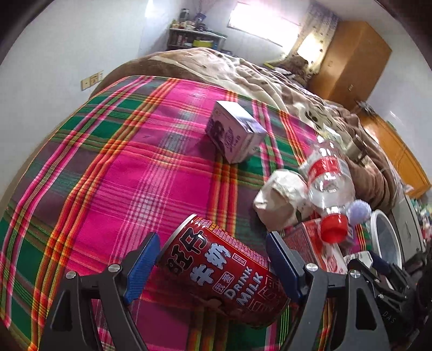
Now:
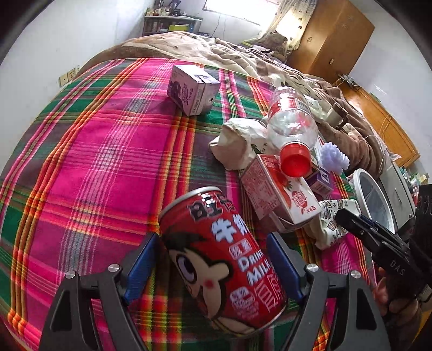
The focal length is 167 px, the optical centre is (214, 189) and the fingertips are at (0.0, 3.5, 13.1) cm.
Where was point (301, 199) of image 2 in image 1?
[333, 264]
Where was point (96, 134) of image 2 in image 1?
[128, 175]
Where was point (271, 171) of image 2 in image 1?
[313, 241]
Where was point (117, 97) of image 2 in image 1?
[149, 127]
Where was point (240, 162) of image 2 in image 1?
[283, 225]
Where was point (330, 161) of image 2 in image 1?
[357, 218]
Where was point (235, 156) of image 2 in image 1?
[280, 220]
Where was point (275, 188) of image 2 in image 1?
[315, 257]
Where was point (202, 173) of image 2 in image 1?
[246, 236]
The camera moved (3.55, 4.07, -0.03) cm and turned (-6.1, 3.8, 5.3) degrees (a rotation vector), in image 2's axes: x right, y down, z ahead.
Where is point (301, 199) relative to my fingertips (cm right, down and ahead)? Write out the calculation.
Same point in image 1: (333, 264)
Lens distortion: too large to triangulate
Depth: about 12.9 cm
Right of the camera: about 7.5 cm
Down from the camera: about 0.9 cm
From the fingertips = (right, down, depth) - fingertips = (7.5, 0.9, 12.9) - (0.0, 3.5, 13.1) = (7.5, -2.6, -0.2) cm
If I closed now, would that point be between the fingertips? no
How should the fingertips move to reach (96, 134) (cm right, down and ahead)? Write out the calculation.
Same point in image 1: (128, 175)
Lens distortion: too large to triangulate
Depth: about 14.7 cm
Right of the camera: about -13.5 cm
Down from the camera: about -6.3 cm
From the fingertips = (right, down, depth) - fingertips = (-13.5, -6.3, 14.7) - (0.0, 3.5, 13.1) = (-13.5, -9.8, 1.6) cm
If I closed now, would that point be between the fingertips? no
